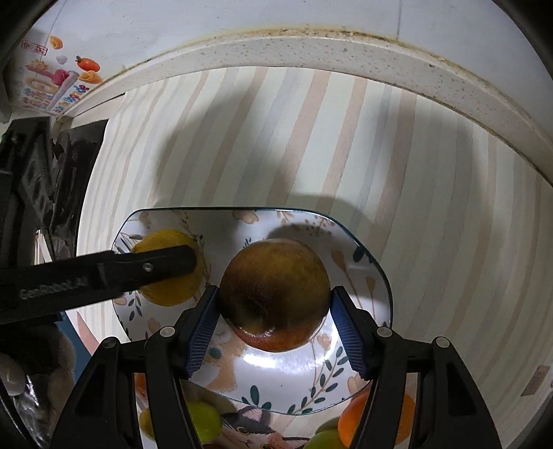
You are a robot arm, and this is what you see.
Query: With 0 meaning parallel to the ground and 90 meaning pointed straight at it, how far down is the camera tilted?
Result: 72 deg.
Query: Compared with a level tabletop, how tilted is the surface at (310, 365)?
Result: 10 deg.
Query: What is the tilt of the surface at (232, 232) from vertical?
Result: 55 deg.
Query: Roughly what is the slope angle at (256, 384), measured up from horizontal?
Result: 36 deg.
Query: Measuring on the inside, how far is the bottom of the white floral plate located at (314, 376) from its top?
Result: 22 mm.
